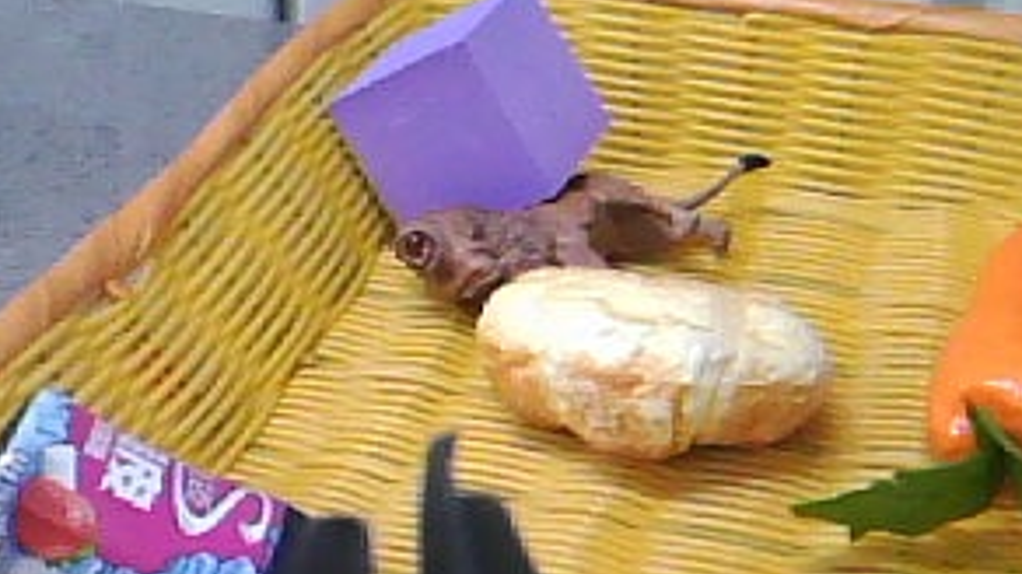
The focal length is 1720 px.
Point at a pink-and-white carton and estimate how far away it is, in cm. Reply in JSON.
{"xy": [127, 519], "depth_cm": 35.6}
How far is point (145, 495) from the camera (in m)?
0.360
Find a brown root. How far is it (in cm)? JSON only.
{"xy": [547, 236], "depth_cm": 53.5}
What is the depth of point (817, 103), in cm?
62.3
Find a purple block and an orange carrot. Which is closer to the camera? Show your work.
Purple block: at (467, 106), depth ≈ 54.1 cm
Orange carrot: at (1009, 355), depth ≈ 45.9 cm
Depths: 45.9 < 54.1
Closer to the camera: orange carrot
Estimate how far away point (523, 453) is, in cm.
48.7
